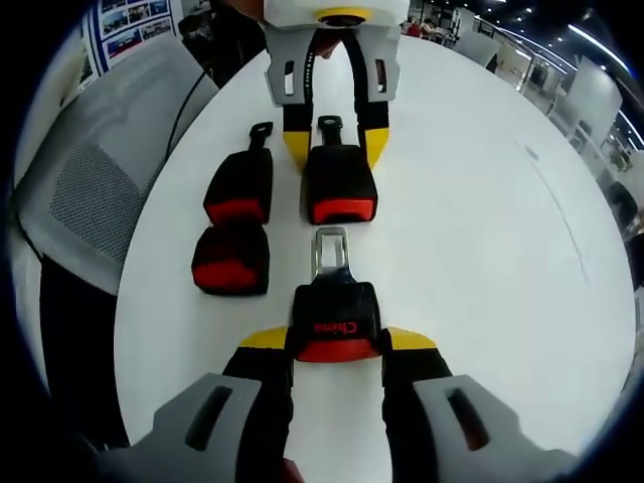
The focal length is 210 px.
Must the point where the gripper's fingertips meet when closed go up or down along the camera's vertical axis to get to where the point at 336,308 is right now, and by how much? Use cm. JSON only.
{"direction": "up", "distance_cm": 2.3}

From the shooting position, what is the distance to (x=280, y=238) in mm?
163

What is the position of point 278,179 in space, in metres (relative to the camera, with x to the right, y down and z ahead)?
(-0.047, -0.057, 0.194)

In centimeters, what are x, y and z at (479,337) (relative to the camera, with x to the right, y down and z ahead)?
(11.7, 7.6, 12.1)

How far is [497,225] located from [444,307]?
118 millimetres

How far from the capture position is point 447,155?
217 millimetres

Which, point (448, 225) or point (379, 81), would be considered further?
point (448, 225)

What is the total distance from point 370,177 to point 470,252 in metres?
0.11

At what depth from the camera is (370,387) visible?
0.11 meters

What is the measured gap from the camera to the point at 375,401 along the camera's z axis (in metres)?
0.10

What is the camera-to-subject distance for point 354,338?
0.10 meters

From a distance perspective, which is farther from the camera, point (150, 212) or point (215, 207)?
point (150, 212)

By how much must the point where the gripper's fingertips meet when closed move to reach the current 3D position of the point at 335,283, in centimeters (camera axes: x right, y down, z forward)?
(0.1, -3.5, 0.1)

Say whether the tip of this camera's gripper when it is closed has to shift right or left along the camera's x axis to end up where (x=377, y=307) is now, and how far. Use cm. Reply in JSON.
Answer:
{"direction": "right", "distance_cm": 2.6}

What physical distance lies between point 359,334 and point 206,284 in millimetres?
99

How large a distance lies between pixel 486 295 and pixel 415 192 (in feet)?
0.38

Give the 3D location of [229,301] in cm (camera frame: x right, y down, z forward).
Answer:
(-7.0, 4.5, 13.7)

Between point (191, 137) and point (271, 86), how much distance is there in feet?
0.70

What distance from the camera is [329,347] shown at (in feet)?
0.34

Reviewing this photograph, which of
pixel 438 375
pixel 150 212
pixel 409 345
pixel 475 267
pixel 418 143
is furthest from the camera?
pixel 418 143

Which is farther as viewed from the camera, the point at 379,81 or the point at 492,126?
the point at 492,126

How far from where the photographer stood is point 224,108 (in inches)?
11.22

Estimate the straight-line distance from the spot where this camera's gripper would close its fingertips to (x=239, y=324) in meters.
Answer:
0.06

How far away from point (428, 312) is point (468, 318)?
0.04 metres

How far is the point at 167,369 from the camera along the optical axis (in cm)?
10.5

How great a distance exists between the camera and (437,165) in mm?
208

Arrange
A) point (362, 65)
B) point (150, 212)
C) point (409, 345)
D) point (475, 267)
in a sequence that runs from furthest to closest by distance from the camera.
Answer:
1. point (150, 212)
2. point (475, 267)
3. point (362, 65)
4. point (409, 345)
